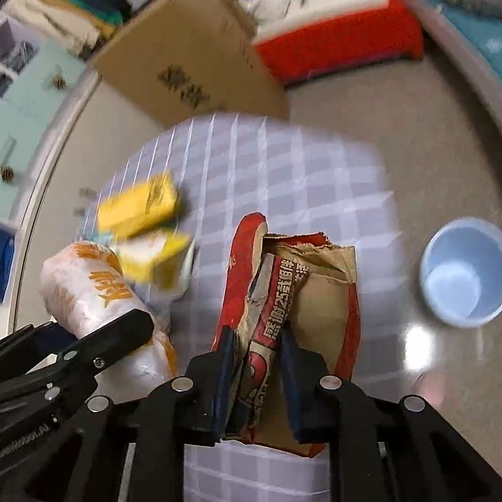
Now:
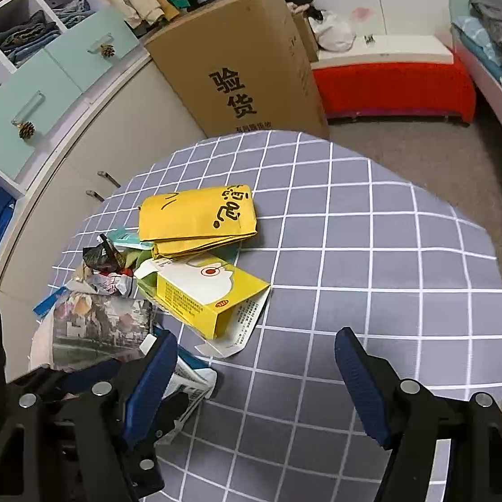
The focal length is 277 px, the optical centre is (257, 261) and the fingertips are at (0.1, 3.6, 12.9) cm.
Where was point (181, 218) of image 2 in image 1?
[124, 210]
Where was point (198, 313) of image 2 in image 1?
[146, 273]
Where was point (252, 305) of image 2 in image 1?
[185, 257]
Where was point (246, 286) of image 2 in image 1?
[175, 244]
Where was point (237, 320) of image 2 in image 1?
[178, 271]
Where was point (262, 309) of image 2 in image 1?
[193, 258]
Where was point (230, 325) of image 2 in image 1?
[175, 275]
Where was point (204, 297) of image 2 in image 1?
[146, 259]
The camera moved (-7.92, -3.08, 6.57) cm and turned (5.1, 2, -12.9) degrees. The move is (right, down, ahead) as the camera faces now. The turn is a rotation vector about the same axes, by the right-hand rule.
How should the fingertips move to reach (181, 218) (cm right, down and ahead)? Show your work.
Match in image 1: (124, 210)
Lens distortion: too large to triangulate
Estimated depth ≈ 20.2 cm
Right of the camera ≈ -5.7 cm
Down from the camera ≈ -3.2 cm
Offset = (right, down, depth) − fingertips = (-5.7, -3.2, 20.2) − (0.1, 3.6, 12.9) = (-5.8, -6.8, 7.3) cm
Between the fingers? no
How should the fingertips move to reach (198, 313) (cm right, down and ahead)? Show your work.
Match in image 1: (146, 273)
Lens distortion: too large to triangulate
Estimated depth ≈ 17.7 cm
Right of the camera ≈ -3.8 cm
Down from the camera ≈ 3.5 cm
Offset = (right, down, depth) − fingertips = (-3.8, 3.5, 17.7) − (0.1, 3.6, 12.9) = (-3.9, -0.1, 4.8) cm
Between the fingers? no
